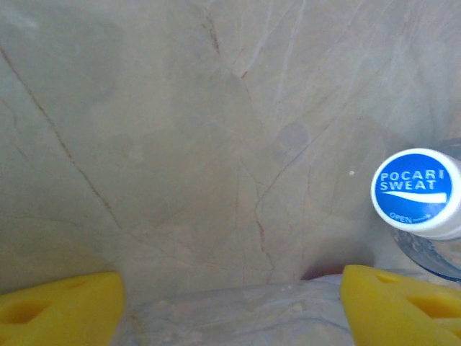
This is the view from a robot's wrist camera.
Project the fingertip-to-blue-labelled bottle located at x=416, y=183 vector onto the approach axis: how long is it? Answer: 15 mm.
How far should you strafe to line up with the blue-labelled bottle located at x=416, y=183? Answer: Right by 63 mm.
Robot, how far up or down in your own frame do you need to shift to line up with the blue-labelled bottle located at x=416, y=183? Answer: Up by 28 mm.
